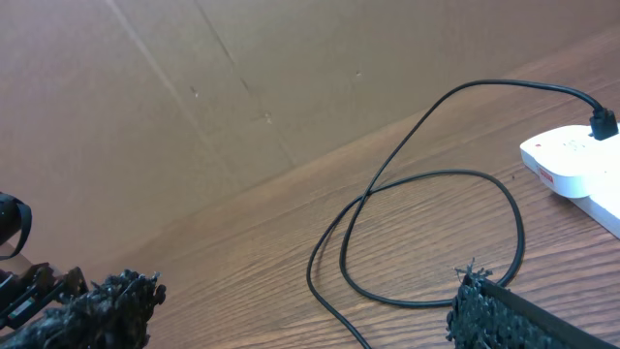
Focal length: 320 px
Q1. If someone slid the plug farther out on the gripper's same side, would it move right or left as seen by the camera?
A1. right

Q2. From the camera's perspective, should a hand pushing the power strip sideways away from the gripper start on its right or left side?
A2. left

